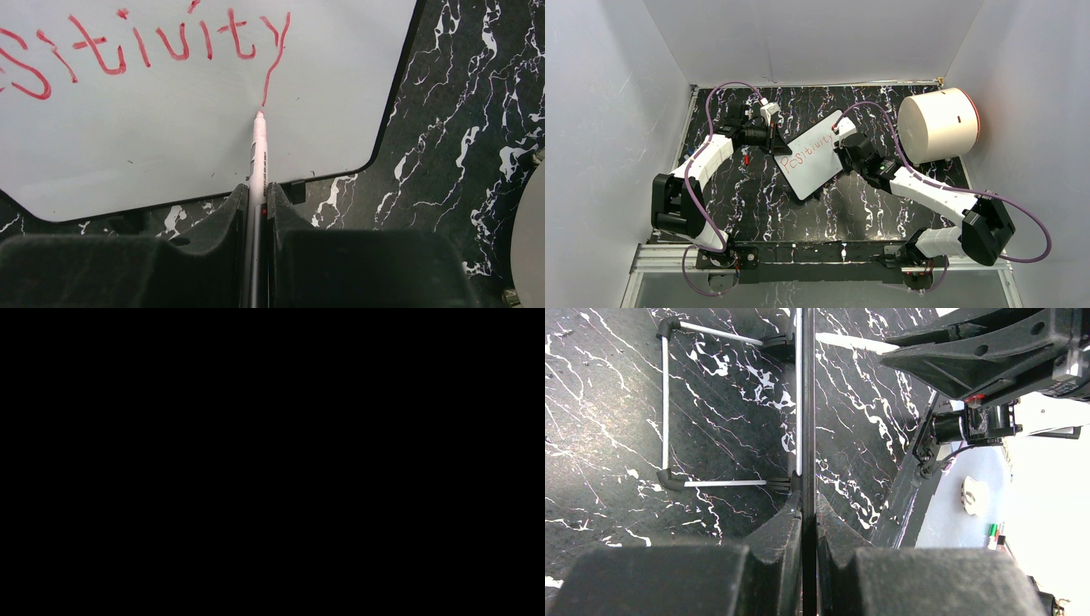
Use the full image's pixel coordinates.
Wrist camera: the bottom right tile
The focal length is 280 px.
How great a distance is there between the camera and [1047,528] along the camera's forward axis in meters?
0.887

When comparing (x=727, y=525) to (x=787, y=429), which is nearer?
(x=727, y=525)

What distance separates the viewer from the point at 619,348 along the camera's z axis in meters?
0.228

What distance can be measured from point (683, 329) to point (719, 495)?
16.4cm

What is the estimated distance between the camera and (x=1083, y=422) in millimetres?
405

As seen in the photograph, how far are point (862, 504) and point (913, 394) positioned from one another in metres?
0.262

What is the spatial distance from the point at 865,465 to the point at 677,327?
301mm

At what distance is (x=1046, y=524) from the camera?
2.925ft

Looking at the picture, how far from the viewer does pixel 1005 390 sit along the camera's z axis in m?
0.215

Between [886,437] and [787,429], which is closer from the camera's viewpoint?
[787,429]

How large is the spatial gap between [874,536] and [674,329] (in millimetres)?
375

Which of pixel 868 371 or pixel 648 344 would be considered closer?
pixel 648 344

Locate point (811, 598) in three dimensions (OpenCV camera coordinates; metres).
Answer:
(0.000, 0.049, 0.101)

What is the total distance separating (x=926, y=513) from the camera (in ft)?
1.796

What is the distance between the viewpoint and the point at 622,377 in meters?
0.228

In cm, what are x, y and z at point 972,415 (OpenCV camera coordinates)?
(28.9, -9.0, 49.9)

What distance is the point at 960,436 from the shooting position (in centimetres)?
53.1
